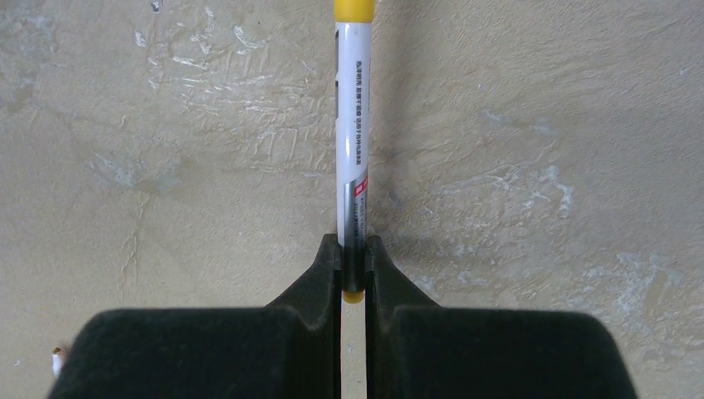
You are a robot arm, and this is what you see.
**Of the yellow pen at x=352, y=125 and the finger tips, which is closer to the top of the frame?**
The yellow pen at x=352, y=125

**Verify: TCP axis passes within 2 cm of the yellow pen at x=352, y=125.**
No

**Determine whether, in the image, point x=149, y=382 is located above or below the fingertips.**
Below

